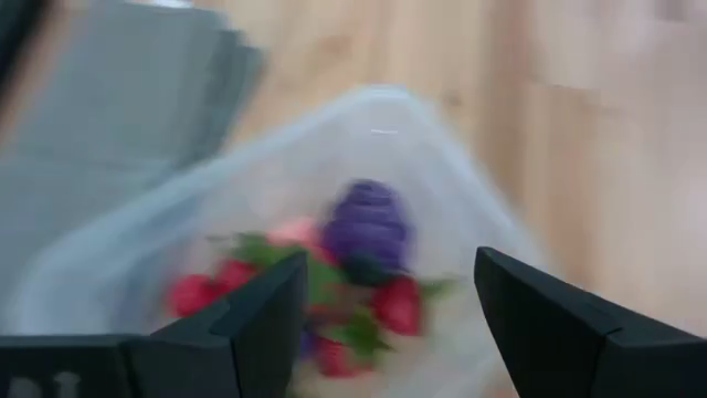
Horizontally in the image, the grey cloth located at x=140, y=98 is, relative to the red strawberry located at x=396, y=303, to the left.
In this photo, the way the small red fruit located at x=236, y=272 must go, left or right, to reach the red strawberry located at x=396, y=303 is right.
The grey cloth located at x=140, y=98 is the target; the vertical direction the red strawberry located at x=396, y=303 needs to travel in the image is up.
